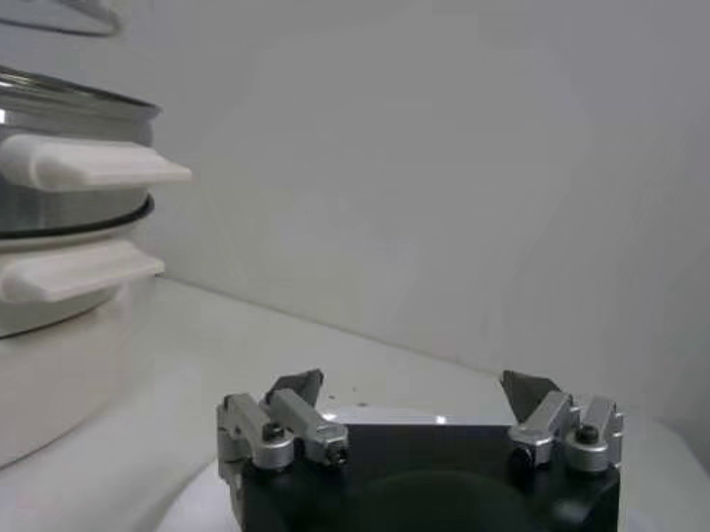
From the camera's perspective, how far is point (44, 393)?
0.966 ft

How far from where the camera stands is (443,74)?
0.487m

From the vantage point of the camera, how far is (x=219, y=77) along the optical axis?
563 millimetres

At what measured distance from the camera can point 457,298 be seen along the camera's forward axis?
532mm

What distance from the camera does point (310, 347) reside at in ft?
1.721

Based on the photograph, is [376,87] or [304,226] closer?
[376,87]

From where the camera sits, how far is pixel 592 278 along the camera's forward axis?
483mm

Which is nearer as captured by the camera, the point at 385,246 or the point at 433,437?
the point at 433,437

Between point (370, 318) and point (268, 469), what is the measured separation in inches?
16.88

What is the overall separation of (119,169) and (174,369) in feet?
0.775

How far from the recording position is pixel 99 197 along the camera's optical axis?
28.8cm

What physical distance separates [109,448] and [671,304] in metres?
0.517

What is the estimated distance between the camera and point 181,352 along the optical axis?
1.527 feet

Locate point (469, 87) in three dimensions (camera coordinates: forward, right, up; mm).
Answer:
(481, 119, 184)

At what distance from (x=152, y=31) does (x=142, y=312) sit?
330 mm

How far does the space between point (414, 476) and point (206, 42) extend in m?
0.562

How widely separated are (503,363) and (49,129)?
469 mm

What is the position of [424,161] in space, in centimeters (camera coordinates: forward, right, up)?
(51.1, 7.6, 11.4)

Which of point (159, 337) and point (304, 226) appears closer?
point (159, 337)

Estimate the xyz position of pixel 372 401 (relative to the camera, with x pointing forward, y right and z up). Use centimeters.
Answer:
(44.2, 1.7, -12.6)

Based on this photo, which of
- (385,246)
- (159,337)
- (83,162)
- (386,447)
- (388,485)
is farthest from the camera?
(385,246)

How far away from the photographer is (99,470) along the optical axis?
30.8 centimetres

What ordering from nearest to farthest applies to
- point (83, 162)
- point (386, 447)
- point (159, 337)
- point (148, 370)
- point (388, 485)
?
point (388, 485) < point (386, 447) < point (83, 162) < point (148, 370) < point (159, 337)
